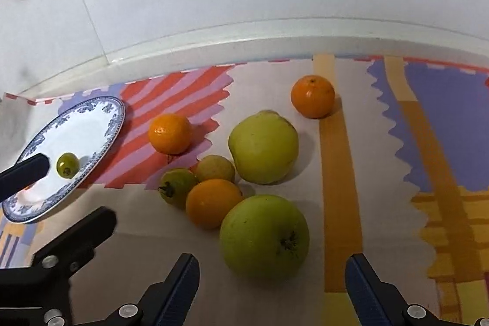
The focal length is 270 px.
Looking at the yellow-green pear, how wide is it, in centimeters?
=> 4.7
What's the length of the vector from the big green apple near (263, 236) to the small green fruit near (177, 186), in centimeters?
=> 8.6
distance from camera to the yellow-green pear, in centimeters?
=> 17.3
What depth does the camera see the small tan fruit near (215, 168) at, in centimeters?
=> 18.9
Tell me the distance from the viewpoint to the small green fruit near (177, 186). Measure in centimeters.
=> 18.1
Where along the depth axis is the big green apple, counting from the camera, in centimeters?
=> 12.7
